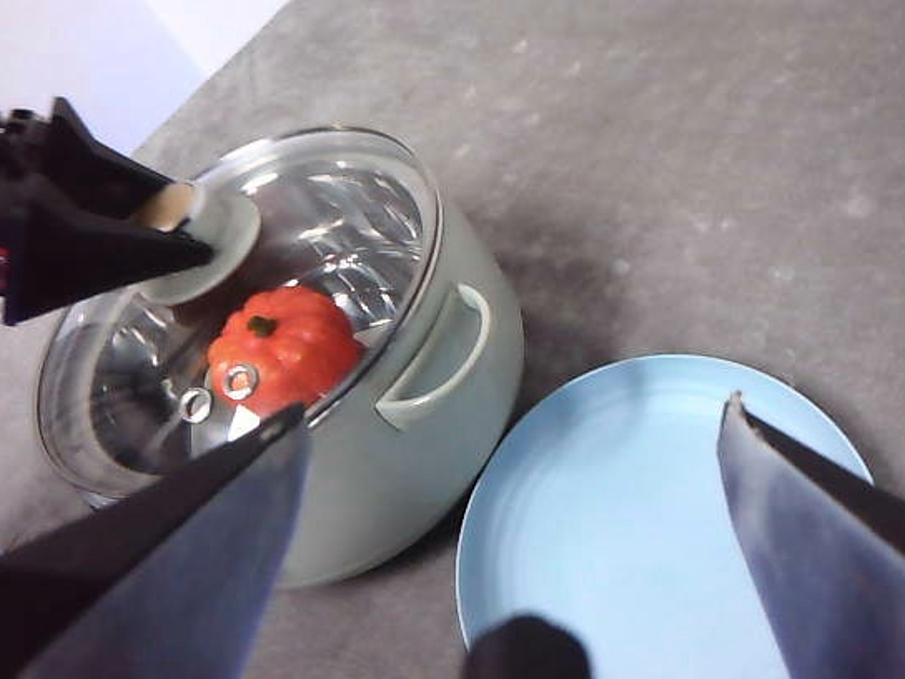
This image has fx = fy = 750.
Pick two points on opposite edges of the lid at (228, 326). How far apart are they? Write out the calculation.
True size ≈ 23.0 cm
Opposite edges: (77, 483), (403, 148)
Apparent size = √((403 − 77)² + (483 − 148)²) = 467 px
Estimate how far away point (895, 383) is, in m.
0.378
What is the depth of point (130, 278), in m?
0.342
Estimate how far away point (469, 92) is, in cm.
69.4
